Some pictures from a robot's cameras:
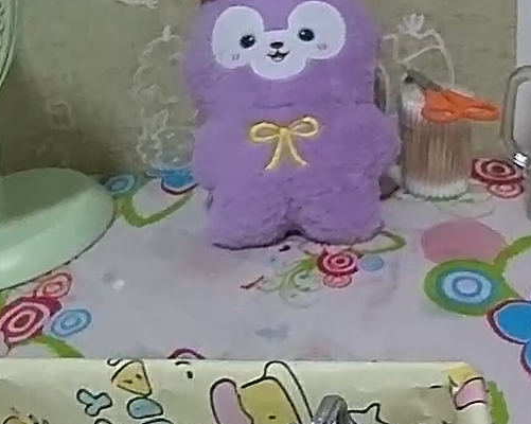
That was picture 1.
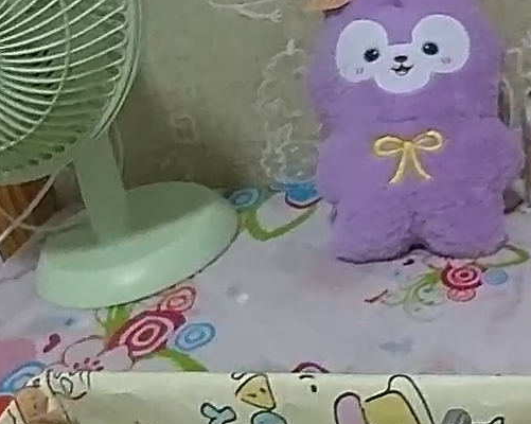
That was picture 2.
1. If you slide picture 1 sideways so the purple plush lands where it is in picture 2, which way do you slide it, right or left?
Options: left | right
right
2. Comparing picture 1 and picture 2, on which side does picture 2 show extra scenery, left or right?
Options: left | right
left
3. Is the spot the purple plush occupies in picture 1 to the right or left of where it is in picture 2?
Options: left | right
left
